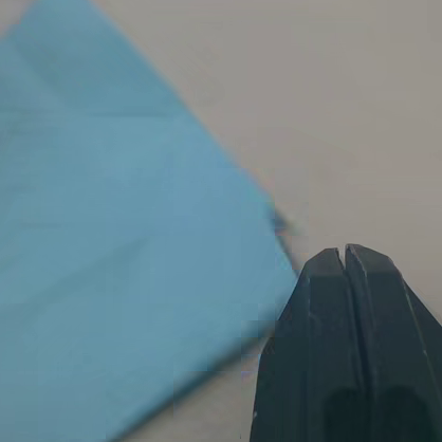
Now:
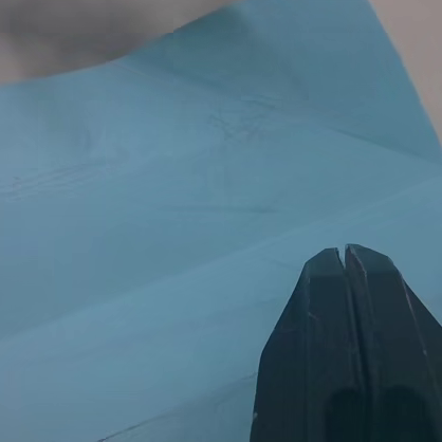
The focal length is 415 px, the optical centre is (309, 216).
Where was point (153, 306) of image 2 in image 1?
out of view
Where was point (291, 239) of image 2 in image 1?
[36, 207]
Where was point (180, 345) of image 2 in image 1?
out of view
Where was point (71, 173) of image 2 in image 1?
out of view
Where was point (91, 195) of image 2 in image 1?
out of view
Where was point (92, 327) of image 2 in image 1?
out of view
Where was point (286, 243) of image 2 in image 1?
[31, 211]
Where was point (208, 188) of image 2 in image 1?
out of view
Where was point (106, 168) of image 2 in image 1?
out of view
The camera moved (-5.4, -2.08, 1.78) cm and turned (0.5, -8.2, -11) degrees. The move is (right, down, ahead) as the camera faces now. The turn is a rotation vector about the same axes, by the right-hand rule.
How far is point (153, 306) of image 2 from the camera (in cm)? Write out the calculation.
Match in image 1: out of view, so can't triangulate
Depth ≈ 9.4 cm
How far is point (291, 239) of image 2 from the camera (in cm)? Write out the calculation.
Match in image 1: (36, 207)
Lens distortion: too large to triangulate
Depth ≈ 10.8 cm
